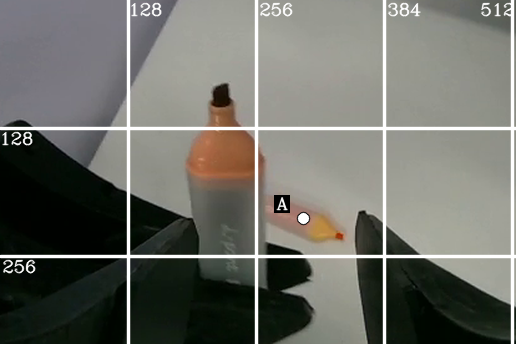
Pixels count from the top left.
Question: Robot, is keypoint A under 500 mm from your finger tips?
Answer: yes

